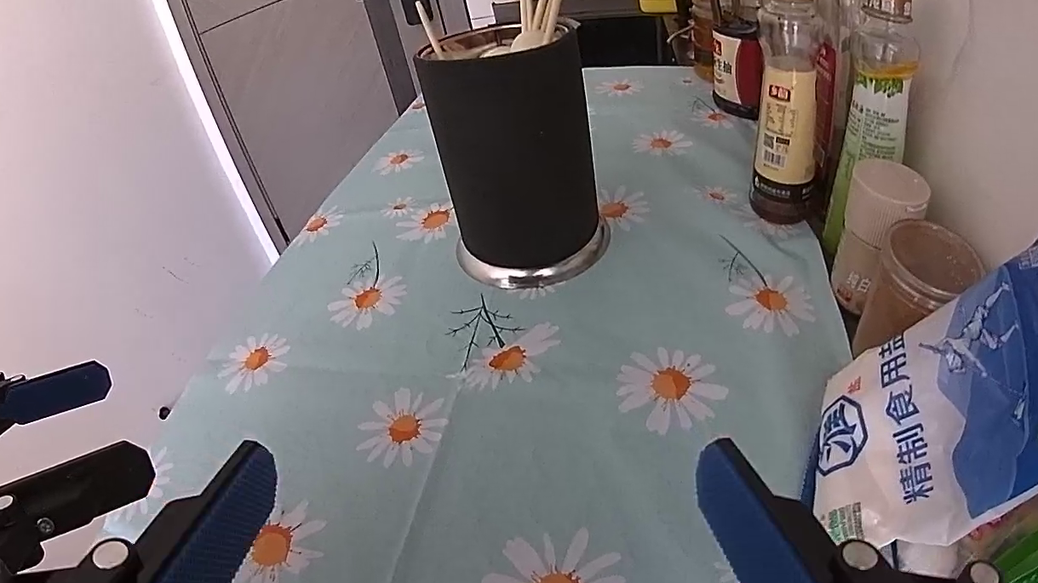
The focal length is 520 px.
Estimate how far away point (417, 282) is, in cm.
39.9
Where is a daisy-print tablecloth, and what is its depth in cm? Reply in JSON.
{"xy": [489, 419], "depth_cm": 28.8}
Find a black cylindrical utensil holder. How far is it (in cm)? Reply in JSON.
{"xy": [519, 158], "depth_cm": 31.1}
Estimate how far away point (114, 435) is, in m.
1.229
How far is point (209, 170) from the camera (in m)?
1.558
